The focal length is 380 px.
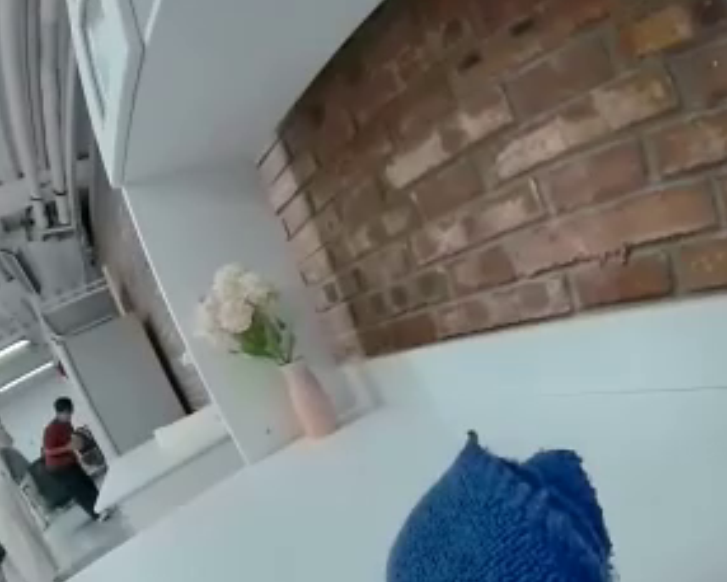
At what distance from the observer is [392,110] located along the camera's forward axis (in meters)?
0.571

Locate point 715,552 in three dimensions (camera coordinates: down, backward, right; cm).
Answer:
(11.5, -11.0, 17.1)

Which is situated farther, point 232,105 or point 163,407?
point 163,407

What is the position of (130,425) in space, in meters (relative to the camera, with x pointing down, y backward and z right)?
(0.788, -2.307, -1.562)

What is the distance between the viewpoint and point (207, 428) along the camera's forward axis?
1.291 metres

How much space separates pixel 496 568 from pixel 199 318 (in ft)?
1.805

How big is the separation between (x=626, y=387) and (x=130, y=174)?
737mm

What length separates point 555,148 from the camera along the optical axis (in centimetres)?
41.0

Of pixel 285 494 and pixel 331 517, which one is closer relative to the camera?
pixel 331 517

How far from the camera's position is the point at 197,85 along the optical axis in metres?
0.486

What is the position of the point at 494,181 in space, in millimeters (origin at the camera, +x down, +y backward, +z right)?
(-141, -479, 157)

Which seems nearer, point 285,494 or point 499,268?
point 285,494

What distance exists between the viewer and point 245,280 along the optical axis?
1.734 ft

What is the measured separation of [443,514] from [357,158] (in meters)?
0.636

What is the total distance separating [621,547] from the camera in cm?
14.6

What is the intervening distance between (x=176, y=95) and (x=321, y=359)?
467mm

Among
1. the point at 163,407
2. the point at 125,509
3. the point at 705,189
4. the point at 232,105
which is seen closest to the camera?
the point at 705,189

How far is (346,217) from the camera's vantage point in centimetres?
71.2

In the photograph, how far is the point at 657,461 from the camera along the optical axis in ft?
0.662

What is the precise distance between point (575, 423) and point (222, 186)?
666 millimetres

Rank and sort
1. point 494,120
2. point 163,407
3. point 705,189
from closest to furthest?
point 705,189 → point 494,120 → point 163,407

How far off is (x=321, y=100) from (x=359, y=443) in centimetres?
56.4

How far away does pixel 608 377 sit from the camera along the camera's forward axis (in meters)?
0.333
